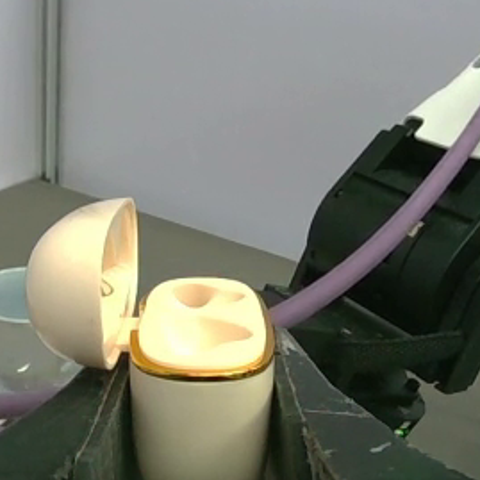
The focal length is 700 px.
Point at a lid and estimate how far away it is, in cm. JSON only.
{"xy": [84, 263], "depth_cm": 10.1}
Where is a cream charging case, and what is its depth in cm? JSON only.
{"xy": [198, 339], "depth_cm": 10.8}
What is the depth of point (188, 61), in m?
0.923
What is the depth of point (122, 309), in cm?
11.7
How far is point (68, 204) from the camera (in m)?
0.968
